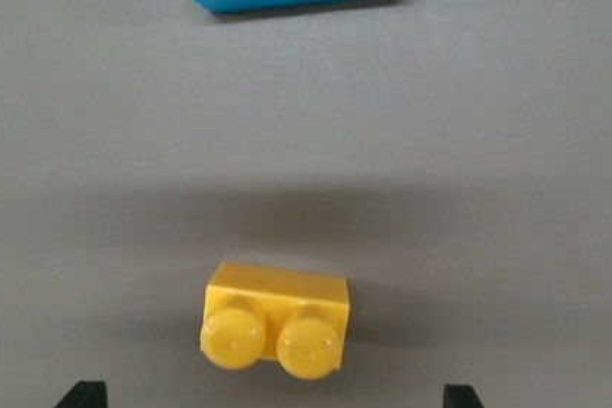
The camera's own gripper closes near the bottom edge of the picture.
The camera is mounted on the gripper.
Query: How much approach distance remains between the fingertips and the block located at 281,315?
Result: It's 8.0 cm.
